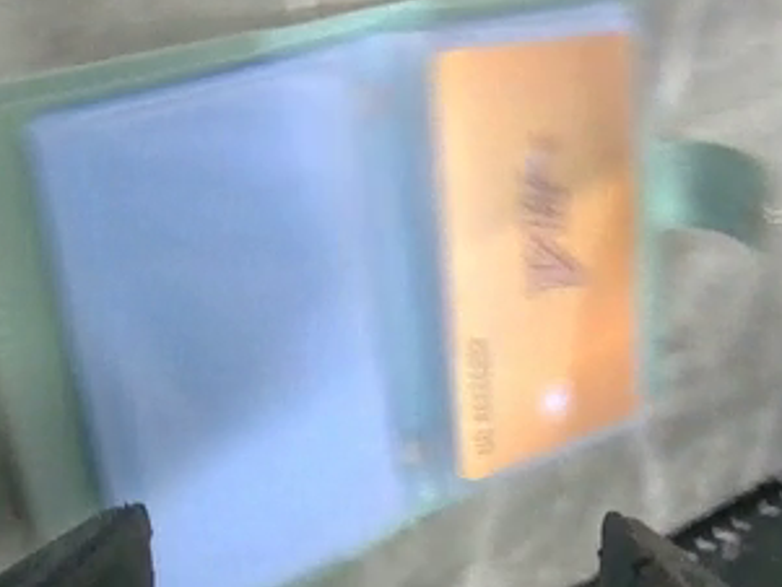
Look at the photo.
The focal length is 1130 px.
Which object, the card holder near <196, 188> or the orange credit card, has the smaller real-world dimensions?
orange credit card
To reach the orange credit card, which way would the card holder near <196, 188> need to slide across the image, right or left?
right
